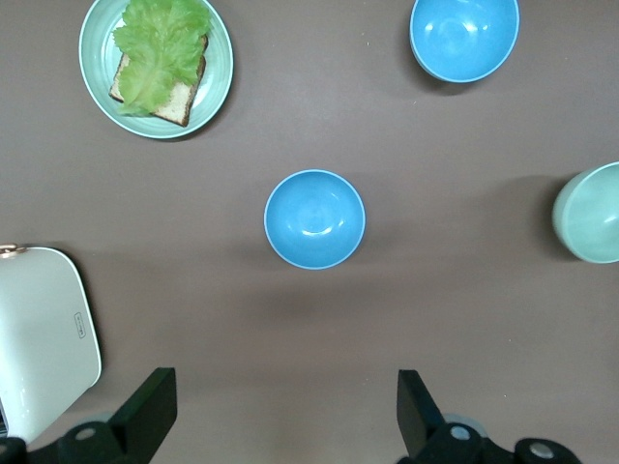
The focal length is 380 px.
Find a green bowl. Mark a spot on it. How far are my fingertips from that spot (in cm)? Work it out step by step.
Where the fingertips would meet: at (288, 377), depth ~ 16.4 cm
Green bowl: at (590, 213), depth ~ 53.9 cm
Ahead = object depth - fingertip depth = 53.9 - 16.4 = 37.5 cm
Right of the fingertips ~ 41.4 cm
Down from the fingertips ~ -9.6 cm
Distance = sqrt(ahead**2 + right**2 + down**2) = sqrt(37.5**2 + 41.4**2 + (-9.6)**2) = 56.7 cm
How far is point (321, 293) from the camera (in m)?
0.572
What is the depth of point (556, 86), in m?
0.518
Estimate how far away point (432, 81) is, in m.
0.515
